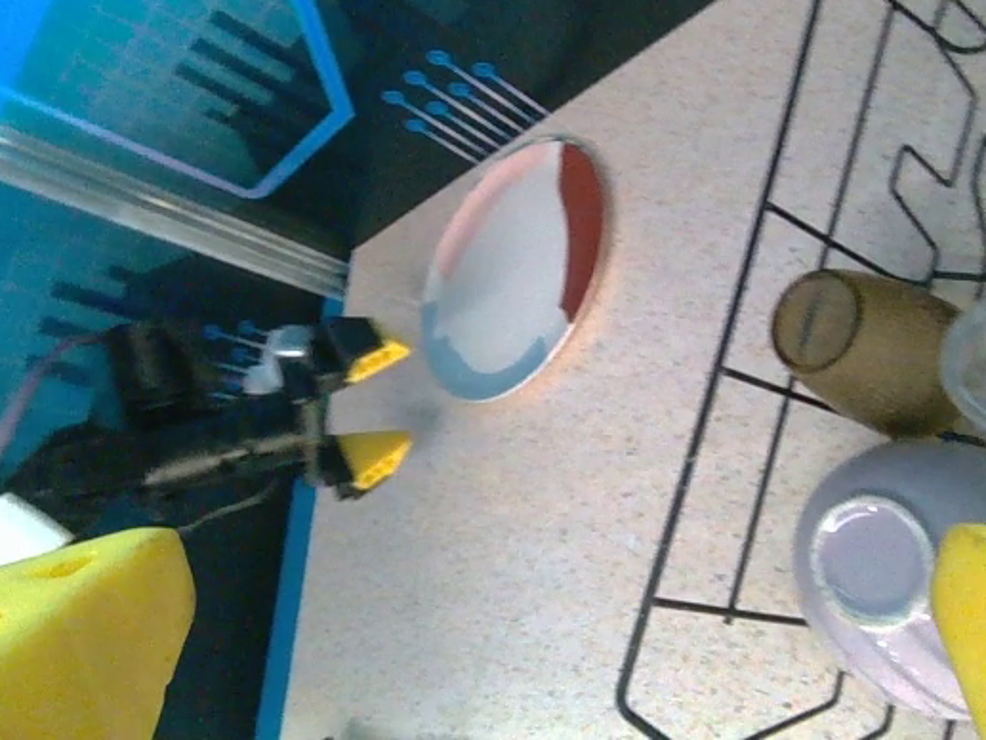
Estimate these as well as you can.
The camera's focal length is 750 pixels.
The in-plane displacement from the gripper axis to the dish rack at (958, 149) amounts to 9.0 inches right and 1.7 inches down.
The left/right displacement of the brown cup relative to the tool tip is 5.1 inches right.
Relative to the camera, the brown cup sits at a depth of 12.4 inches.
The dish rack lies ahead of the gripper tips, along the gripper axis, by 13.5 inches.
